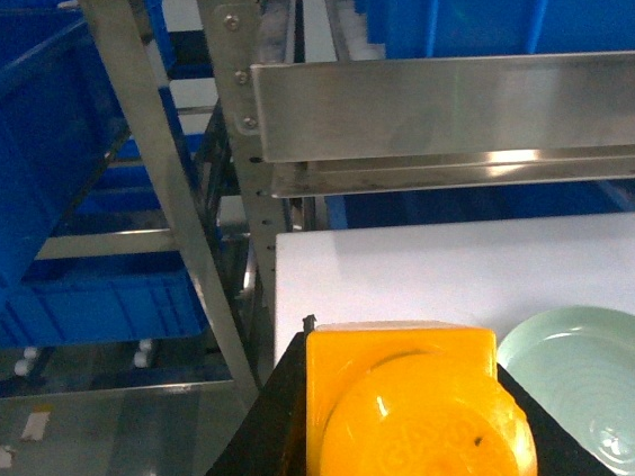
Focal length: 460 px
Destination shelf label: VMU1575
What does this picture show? A bright orange-yellow gripper part is in front of a white surface with a pale green plate, with a metal rack and blue bins behind it.
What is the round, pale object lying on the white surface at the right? It looks like a plate or shallow dish.
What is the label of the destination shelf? The destination shelf label is VMU1575.
I want the one farther from the camera, the green plate near (x=611, y=401) or the spot near (x=421, y=430). the green plate
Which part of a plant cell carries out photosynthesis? The chloroplast carries out photosynthesis.
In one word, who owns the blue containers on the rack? Unknown
